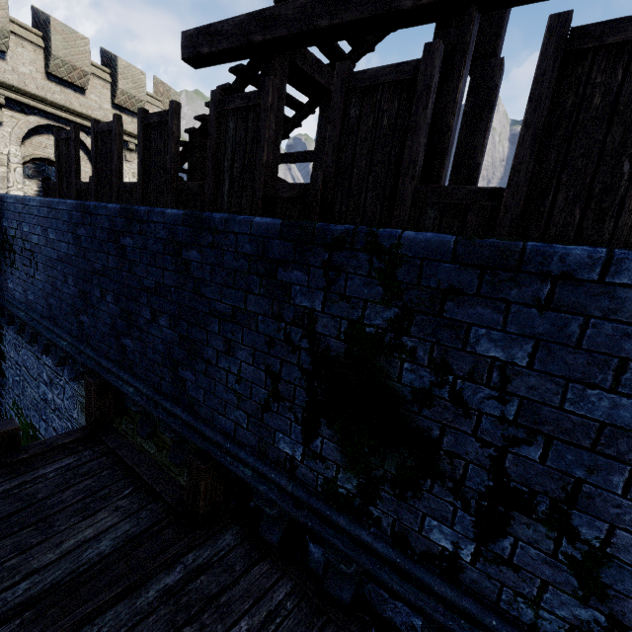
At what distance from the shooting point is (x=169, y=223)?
12.6 ft

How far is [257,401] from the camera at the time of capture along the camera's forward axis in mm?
3301

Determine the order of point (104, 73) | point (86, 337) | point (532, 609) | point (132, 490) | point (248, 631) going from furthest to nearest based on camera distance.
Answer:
point (104, 73) > point (86, 337) > point (132, 490) > point (248, 631) > point (532, 609)

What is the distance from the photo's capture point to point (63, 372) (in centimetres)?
787

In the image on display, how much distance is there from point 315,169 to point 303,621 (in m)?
6.56

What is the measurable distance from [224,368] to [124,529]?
2.60 meters

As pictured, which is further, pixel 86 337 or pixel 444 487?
pixel 86 337

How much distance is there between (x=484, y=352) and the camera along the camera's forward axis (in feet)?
6.70

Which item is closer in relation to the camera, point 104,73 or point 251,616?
point 251,616

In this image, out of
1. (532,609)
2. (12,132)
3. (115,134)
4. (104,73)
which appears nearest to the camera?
(532,609)

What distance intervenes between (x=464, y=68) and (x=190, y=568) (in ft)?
20.2

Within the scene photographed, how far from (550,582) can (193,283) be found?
12.9ft

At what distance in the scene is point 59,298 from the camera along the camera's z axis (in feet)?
20.1

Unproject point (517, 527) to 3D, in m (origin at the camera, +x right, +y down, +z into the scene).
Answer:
(1.31, 1.37, 2.05)

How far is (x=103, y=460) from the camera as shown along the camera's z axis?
5113 millimetres

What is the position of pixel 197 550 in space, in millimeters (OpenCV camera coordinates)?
(-1439, 2835, 3820)

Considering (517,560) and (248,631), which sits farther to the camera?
(248,631)

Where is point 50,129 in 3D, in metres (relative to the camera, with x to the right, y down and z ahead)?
(-11.03, -7.75, 13.15)

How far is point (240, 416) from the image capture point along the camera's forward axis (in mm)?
3479

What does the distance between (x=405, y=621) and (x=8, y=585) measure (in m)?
4.10

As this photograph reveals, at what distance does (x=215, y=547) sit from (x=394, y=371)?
338cm

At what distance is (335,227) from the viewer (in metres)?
2.57

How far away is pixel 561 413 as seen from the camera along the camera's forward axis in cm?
185
